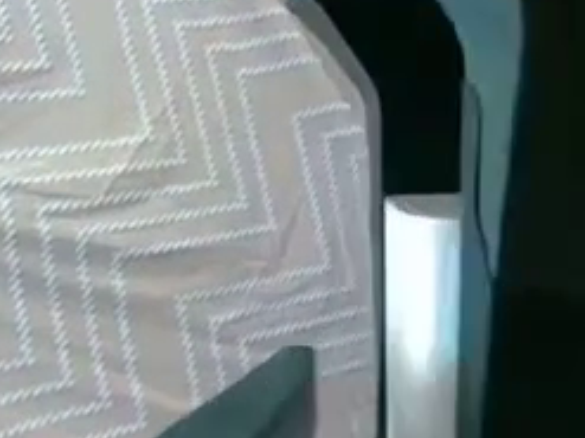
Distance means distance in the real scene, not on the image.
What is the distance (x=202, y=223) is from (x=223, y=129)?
0.487 ft

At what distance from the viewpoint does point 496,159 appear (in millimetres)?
62

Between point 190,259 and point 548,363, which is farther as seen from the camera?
point 190,259

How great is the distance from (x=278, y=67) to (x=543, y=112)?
1.190m

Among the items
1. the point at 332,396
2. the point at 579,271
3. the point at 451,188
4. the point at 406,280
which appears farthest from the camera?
the point at 332,396

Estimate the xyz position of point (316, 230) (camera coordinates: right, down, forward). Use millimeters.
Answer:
(41, 19, 1215)

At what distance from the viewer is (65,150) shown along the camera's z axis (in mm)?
1067

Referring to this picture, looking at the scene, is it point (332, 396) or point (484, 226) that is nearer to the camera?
point (484, 226)

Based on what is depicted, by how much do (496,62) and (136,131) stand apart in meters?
1.083

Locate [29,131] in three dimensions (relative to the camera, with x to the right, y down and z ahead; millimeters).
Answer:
(-338, -113, 1051)

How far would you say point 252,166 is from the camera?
3.884 feet

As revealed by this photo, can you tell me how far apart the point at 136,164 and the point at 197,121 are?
114 mm

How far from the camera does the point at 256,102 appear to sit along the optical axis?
1202mm

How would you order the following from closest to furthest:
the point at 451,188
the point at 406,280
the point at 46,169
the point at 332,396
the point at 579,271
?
the point at 579,271, the point at 406,280, the point at 451,188, the point at 46,169, the point at 332,396

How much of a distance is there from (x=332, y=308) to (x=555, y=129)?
1.162 metres

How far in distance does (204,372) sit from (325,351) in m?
0.197

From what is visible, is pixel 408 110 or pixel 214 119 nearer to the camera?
pixel 408 110

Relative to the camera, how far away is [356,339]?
4.001 ft

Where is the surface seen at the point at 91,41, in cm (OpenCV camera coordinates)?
(-27.2, -24.3, 110.3)

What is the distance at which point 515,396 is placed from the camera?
2.69 inches

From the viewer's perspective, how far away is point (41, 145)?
1.054m

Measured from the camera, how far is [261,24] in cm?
122.2

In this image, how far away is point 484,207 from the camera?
66 millimetres
